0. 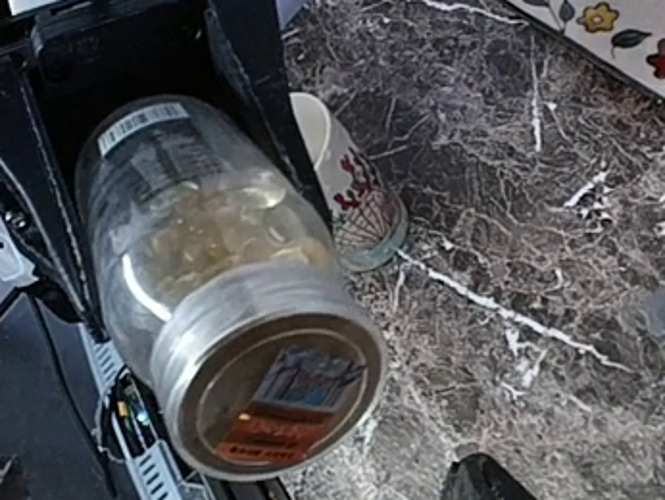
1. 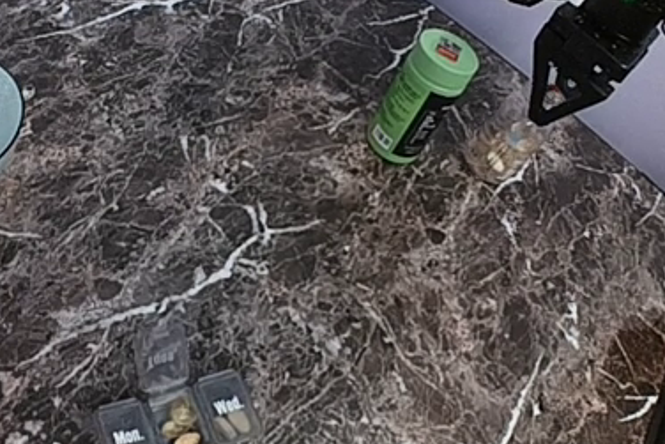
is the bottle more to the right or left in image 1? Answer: right
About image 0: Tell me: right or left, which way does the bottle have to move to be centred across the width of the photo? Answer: right
